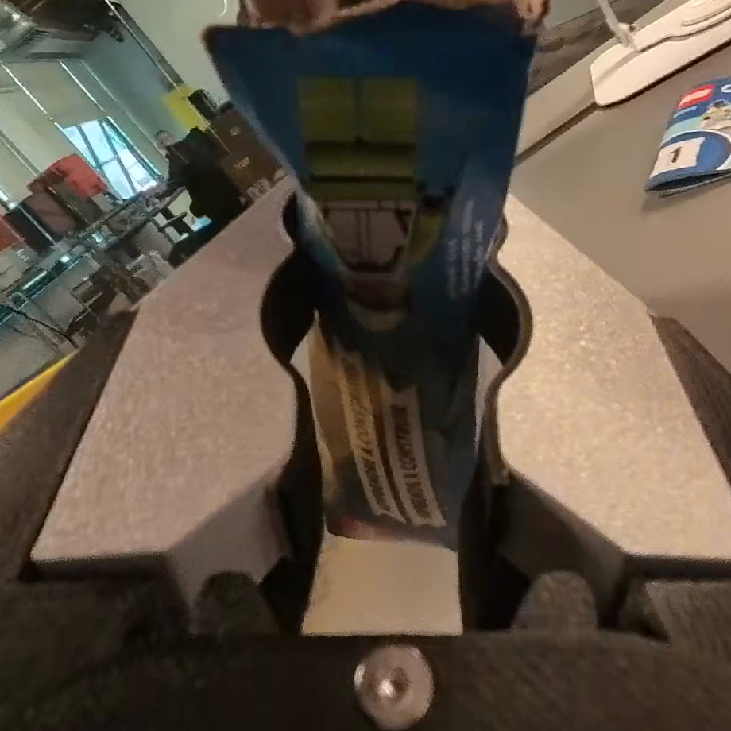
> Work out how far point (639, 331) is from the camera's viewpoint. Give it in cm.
The depth is 9.0 cm.
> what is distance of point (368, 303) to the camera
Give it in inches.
Its depth is about 4.0 in.
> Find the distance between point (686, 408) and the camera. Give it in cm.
Depth: 7.9 cm.
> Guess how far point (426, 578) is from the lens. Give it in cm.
Roughly 23.3 cm from the viewpoint.
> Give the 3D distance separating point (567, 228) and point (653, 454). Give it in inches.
~12.0 in
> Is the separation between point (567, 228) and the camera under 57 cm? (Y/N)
Y
